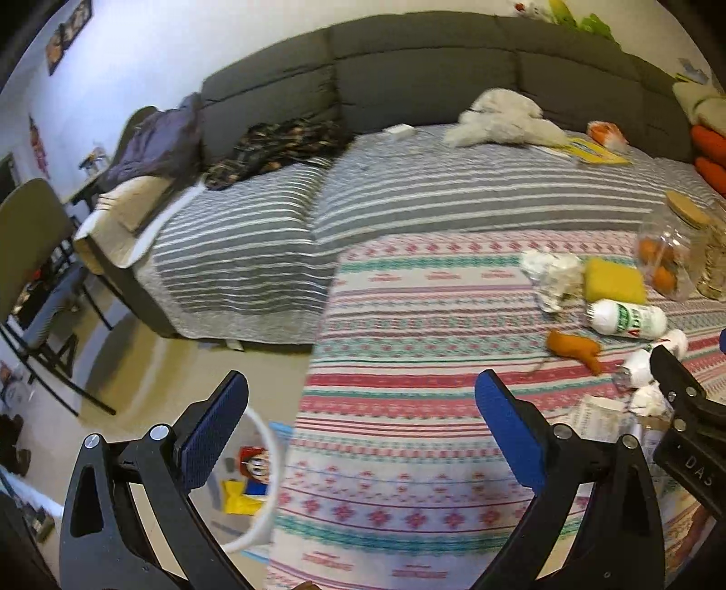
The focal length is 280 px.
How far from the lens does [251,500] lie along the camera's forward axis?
0.29m

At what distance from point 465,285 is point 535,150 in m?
0.39

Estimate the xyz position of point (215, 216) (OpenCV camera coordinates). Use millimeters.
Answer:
(-299, -163, 497)

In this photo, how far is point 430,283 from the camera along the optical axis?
12.88 inches

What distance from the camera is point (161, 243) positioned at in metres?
0.52

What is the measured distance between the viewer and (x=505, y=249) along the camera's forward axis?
33.3 cm

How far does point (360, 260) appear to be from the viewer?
0.38 metres

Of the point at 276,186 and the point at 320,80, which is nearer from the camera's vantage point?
the point at 276,186

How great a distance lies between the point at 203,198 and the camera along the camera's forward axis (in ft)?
1.99

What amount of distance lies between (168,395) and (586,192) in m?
1.13

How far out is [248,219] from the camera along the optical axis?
0.46m

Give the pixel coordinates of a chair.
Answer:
(32, 254)

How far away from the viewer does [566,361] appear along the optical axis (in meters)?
0.22

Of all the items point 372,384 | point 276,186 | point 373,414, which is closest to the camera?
point 373,414

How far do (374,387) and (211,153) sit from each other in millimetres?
976

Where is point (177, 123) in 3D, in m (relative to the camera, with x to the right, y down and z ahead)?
(-0.672, -0.626, 0.700)

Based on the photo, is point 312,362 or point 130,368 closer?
point 312,362

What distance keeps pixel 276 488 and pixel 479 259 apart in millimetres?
343

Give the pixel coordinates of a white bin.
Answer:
(268, 490)
